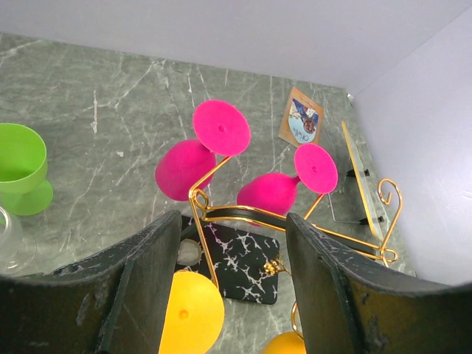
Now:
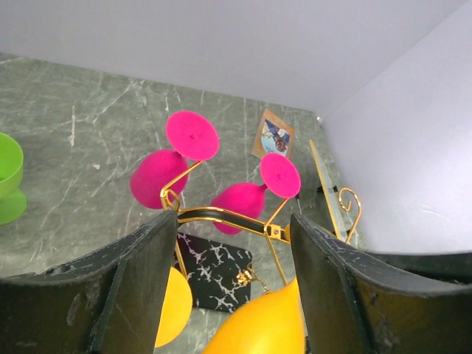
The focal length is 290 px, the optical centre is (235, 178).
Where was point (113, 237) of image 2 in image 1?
[139, 226]
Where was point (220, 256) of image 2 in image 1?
[246, 245]
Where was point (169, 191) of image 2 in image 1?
[197, 191]
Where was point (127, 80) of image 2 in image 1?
[149, 60]
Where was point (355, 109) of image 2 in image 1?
[391, 85]
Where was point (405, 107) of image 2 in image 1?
[450, 83]
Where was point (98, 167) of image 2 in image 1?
[122, 154]
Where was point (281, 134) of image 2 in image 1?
[309, 114]
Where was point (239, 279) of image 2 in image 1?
[266, 269]
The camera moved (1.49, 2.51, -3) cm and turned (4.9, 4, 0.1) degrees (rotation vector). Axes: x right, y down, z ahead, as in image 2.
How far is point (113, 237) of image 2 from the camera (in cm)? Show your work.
In image 1: (139, 226)
Lens distortion: small
Corrected for the turn = (139, 226) rotated by (-4.9, -4, -0.1) degrees = (114, 254)
Shift in y = 254 - 237 = 17 px
Pixels from centre = 254 - 178 = 76 px
Depth = (focal length * move down - pixels from centre * move ahead) / shift = (290 * 2.51 - 76 * (-3)) / 17 = (727.9 - (-228)) / 17 = 955.9 / 17 = 56.2 cm
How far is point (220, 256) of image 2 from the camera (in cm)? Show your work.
In image 1: (246, 245)
Lens distortion: small
Corrected for the turn = (246, 245) rotated by (-4.9, -4, -0.1) degrees = (226, 272)
Shift in y = 272 - 256 = 16 px
Pixels from centre = 272 - 178 = 94 px
Depth = (focal length * move down - pixels from centre * move ahead) / shift = (290 * 2.51 - 94 * (-3)) / 16 = (727.9 - (-282)) / 16 = 1009.9 / 16 = 63.1 cm
